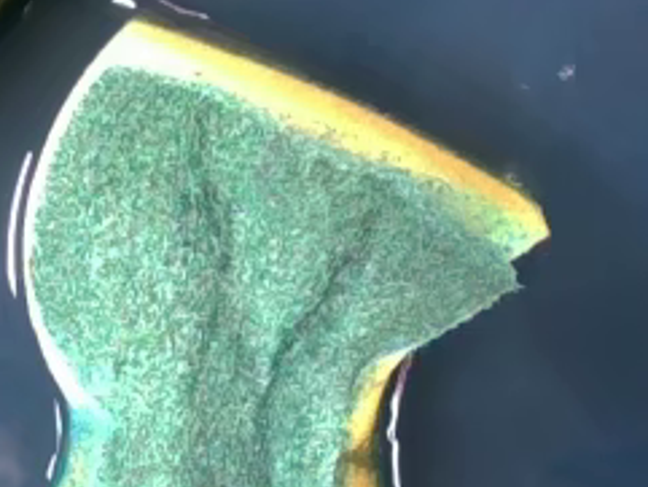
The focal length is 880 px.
Looking at this photo, would you say point (28, 52) is nearer to the camera than point (76, 243)?
Nope.

Looking at this photo, would you say point (412, 294) is nearer to the camera than point (630, 63)?
Yep.

Looking at this photo, would you say point (38, 472) is nearer to the camera than point (133, 356)?
Nope.

At what distance from the camera does point (598, 4) appear?
Roughly 13.9 cm.

